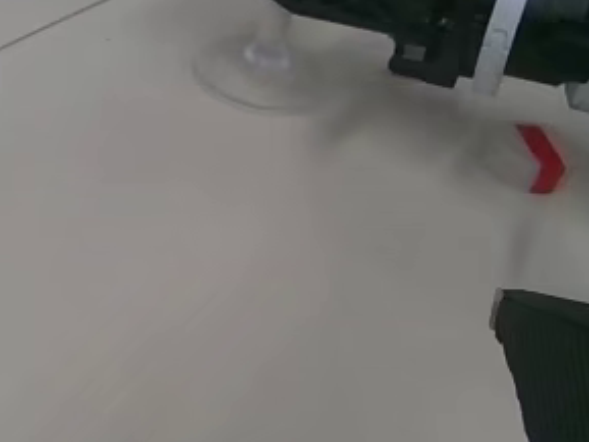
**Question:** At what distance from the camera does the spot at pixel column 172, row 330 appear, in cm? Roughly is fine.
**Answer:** about 26 centimetres

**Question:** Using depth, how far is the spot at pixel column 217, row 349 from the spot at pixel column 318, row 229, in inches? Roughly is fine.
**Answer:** about 3 inches

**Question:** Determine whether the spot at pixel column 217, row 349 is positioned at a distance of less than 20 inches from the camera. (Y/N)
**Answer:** Y

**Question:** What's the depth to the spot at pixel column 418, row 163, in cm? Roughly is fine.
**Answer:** about 36 centimetres

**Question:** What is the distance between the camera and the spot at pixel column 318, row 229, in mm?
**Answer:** about 312 millimetres

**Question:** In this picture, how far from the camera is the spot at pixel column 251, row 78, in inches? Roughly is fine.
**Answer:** about 15 inches

